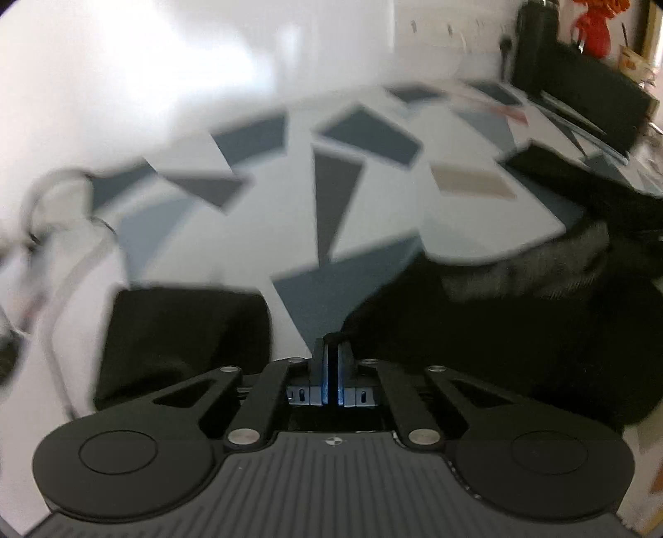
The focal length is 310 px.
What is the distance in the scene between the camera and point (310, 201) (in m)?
0.26

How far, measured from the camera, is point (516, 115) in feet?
1.29

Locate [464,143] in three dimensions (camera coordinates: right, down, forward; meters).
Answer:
(0.156, -0.153, 0.321)

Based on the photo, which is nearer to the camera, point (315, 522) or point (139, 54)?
point (315, 522)

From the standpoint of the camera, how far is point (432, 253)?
0.22 meters

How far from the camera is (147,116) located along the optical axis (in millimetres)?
298

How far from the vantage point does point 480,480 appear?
0.141 feet

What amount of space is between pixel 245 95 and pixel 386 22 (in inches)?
9.32

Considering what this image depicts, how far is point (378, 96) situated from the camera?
1.293 ft

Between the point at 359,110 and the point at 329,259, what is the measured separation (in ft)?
0.82

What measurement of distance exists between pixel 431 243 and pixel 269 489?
212mm

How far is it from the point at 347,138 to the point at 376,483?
13.04 inches

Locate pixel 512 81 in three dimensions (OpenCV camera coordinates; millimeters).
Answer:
(378, -404, 478)

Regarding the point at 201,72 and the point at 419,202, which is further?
the point at 201,72

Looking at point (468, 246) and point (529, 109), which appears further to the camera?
point (529, 109)

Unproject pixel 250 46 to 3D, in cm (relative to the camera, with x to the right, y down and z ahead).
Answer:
(-10.1, -27.9, 29.8)

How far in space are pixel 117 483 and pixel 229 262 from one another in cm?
19.3

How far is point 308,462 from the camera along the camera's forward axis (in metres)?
0.05

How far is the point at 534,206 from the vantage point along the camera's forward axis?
26.0 cm

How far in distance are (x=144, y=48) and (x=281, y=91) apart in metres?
0.20

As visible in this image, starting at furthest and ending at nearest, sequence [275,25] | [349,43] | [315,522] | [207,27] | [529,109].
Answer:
[529,109] → [349,43] → [275,25] → [207,27] → [315,522]

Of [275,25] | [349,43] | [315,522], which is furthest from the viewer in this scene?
[349,43]

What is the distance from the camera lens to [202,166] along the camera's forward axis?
0.978 ft
